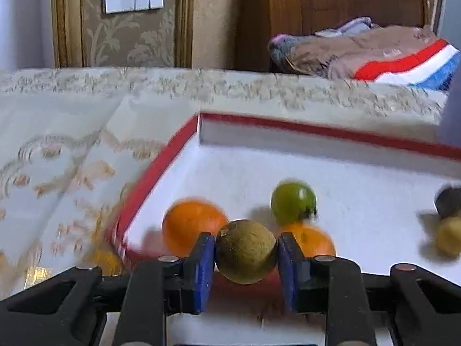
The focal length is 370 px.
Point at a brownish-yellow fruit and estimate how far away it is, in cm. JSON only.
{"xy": [244, 244], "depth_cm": 13.9}
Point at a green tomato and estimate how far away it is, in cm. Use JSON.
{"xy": [292, 199], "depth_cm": 26.7}
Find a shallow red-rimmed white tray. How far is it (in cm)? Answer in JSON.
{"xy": [374, 185], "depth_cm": 33.3}
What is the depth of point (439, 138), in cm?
44.1
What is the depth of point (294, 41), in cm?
115.6
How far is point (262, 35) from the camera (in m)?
1.16
